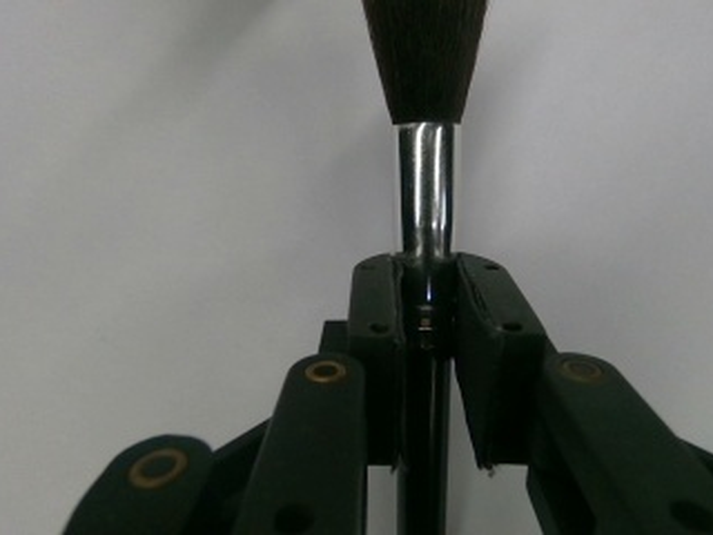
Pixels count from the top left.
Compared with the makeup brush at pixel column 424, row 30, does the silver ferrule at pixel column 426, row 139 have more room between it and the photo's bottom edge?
no
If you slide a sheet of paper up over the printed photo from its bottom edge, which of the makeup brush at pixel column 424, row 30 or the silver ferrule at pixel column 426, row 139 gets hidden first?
the silver ferrule
